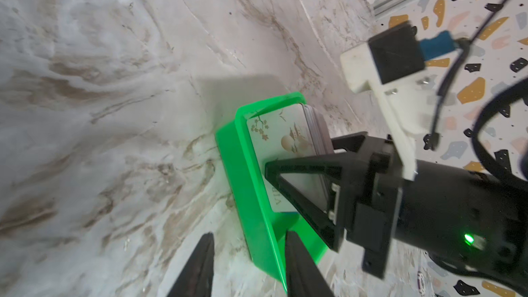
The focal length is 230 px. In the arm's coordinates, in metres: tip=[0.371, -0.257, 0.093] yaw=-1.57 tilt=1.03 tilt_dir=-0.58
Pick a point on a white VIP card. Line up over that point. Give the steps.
White VIP card: at (279, 131)
Spot straight below the gripper: (165, 233)
Error right in the image: about 0.068 m
Error up in the image: about 0.069 m
Image right, in the arm's axes = (cos(yaw), sin(yaw)) = (cos(-1.57), sin(-1.57)) = (0.001, -1.000)
Image up, in the arm's axes = (-sin(yaw), cos(yaw)) = (1.000, 0.001)
Move = error right * image right + error up * image up = 0.068 * (0.001, -1.000) + 0.069 * (1.000, 0.001) = (0.069, -0.068) m
Target = tip + move = (0.371, -0.257) + (0.069, -0.068) = (0.440, -0.325) m
Distance to move = sqrt(0.069^2 + (-0.068)^2) = 0.097 m
Already lined up (within 0.02 m)? 0.097 >= 0.02, so no
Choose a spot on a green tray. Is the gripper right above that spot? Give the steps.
Green tray: at (265, 225)
Spot straight below the gripper: (165, 233)
Error right in the image: about 0.058 m
Error up in the image: about 0.003 m
Image right, in the arm's axes = (cos(yaw), sin(yaw)) = (cos(-1.57), sin(-1.57)) = (0.001, -1.000)
Image up, in the arm's axes = (-sin(yaw), cos(yaw)) = (1.000, 0.001)
Move = error right * image right + error up * image up = 0.058 * (0.001, -1.000) + 0.003 * (1.000, 0.001) = (0.003, -0.058) m
Target = tip + move = (0.371, -0.257) + (0.003, -0.058) = (0.374, -0.315) m
Distance to move = sqrt(0.003^2 + (-0.058)^2) = 0.058 m
Lined up (within 0.02 m)? 0.058 >= 0.02, so no
